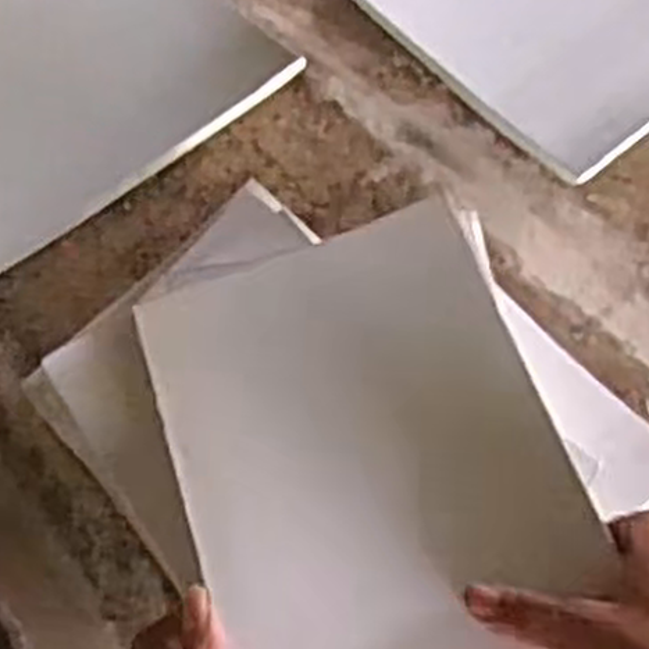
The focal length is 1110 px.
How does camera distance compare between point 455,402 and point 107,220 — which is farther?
point 107,220

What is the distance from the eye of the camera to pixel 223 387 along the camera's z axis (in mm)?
607

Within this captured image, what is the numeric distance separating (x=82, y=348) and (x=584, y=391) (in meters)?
0.292

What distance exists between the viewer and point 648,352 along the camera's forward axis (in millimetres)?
734

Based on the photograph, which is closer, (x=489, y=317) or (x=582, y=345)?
(x=489, y=317)

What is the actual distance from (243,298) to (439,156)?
0.771 ft

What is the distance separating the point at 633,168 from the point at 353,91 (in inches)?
7.77

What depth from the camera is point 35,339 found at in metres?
0.713

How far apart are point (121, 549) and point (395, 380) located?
0.194 meters

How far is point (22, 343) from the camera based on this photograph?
710 mm

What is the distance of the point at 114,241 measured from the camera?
74.8 centimetres

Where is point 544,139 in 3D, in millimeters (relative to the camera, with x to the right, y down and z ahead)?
(150, -129, 787)

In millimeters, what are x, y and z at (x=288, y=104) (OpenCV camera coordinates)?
(-26, -158, 790)

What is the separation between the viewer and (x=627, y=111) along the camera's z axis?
2.586 feet

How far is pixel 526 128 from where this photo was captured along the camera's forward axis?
790 mm

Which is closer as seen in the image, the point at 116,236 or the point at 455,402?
the point at 455,402

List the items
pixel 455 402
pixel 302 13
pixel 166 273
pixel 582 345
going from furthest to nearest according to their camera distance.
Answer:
pixel 302 13, pixel 582 345, pixel 166 273, pixel 455 402

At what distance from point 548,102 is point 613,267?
0.413ft

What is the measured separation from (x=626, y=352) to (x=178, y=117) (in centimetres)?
33.2

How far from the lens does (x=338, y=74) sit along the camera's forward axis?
805 mm

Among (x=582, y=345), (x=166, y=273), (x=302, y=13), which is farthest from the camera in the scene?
(x=302, y=13)

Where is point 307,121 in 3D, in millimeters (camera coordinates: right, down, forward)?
(-12, -145, 788)

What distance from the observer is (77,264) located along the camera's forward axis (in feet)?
2.418
